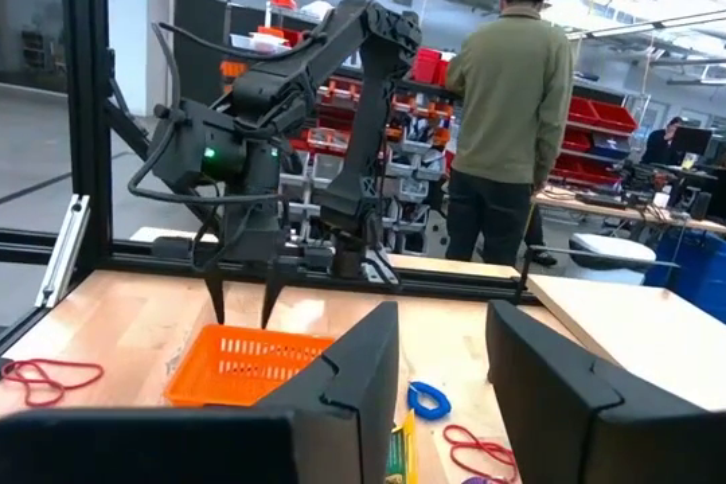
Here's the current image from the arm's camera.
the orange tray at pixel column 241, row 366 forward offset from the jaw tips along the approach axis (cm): 27.9
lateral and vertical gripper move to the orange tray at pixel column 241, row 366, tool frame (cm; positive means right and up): (-17.5, -22.2)
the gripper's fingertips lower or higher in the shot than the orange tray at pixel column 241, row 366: higher
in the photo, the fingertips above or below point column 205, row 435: above
